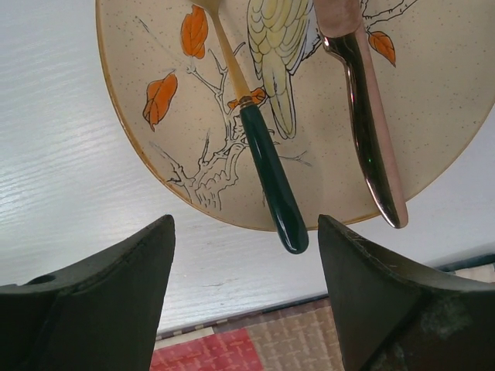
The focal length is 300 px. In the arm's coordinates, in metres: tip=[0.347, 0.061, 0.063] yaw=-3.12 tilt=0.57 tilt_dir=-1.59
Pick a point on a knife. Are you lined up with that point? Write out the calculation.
Knife: pixel (339, 17)
Where the gripper would land: (244, 203)
Error right in the image ~ 0.044 m
Error up in the image ~ 0.095 m
Image right, in the arm's axes = (cos(yaw), sin(yaw)) = (cos(-3.12), sin(-3.12)) = (-1.000, -0.022)
Image up, in the arm's axes = (-sin(yaw), cos(yaw)) = (0.022, -1.000)
Move = error right * image right + error up * image up = 0.044 * (-1.000, -0.022) + 0.095 * (0.022, -1.000) = (-0.042, -0.096) m
Target = tip + move = (0.347, 0.061) + (-0.042, -0.096) = (0.305, -0.035) m
Distance to move = sqrt((-0.042)**2 + (-0.096)**2) = 0.105 m
Lined up (within 0.02 m)? 0.105 >= 0.02, so no
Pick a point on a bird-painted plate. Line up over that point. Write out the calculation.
Bird-painted plate: pixel (165, 71)
Where the gripper would land: (244, 203)
Error right in the image ~ -0.041 m
Error up in the image ~ 0.074 m
Image right, in the arm's axes = (cos(yaw), sin(yaw)) = (cos(-3.12), sin(-3.12)) = (-1.000, -0.022)
Image up, in the arm's axes = (-sin(yaw), cos(yaw)) = (0.022, -1.000)
Move = error right * image right + error up * image up = -0.041 * (-1.000, -0.022) + 0.074 * (0.022, -1.000) = (0.043, -0.073) m
Target = tip + move = (0.347, 0.061) + (0.043, -0.073) = (0.390, -0.012) m
Distance to move = sqrt(0.043**2 + (-0.073)**2) = 0.085 m
Lined up to begin with (within 0.02 m)? 0.085 >= 0.02, so no
